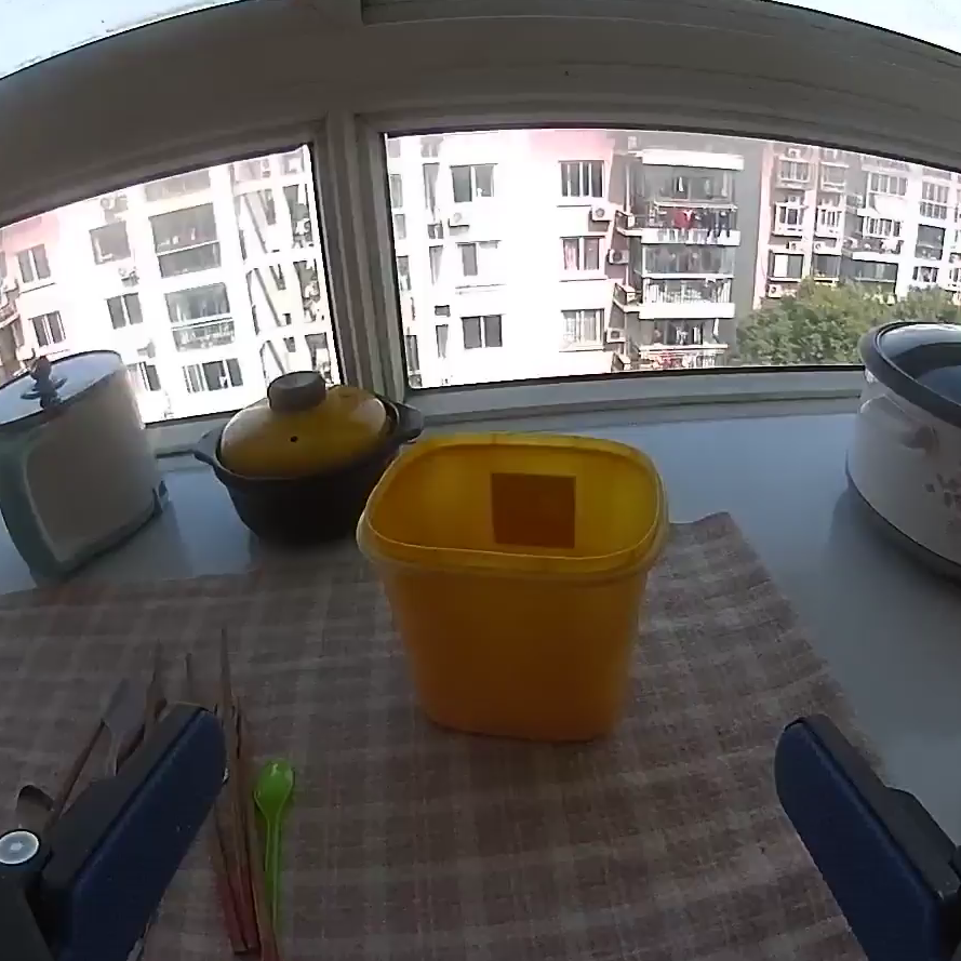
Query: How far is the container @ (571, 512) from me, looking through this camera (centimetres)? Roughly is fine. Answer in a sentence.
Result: The distance between the lens and the container @ (571, 512) is 39 centimetres.
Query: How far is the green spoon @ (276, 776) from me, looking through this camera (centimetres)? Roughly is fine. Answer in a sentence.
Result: The distance between the lens and the green spoon @ (276, 776) is 34 centimetres.
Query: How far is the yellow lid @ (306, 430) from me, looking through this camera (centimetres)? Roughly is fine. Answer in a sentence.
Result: The distance between the lens and the yellow lid @ (306, 430) is 50 centimetres.
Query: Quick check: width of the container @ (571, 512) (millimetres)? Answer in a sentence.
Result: Edge to edge, the container @ (571, 512) spans 120 millimetres.
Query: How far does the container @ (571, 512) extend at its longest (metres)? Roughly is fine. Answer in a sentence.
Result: At its longest, the container @ (571, 512) measures roughly 0.17 metres.
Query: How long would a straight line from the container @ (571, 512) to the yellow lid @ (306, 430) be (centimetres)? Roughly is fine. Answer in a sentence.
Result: The actual distance between the container @ (571, 512) and the yellow lid @ (306, 430) is close to 23 centimetres.
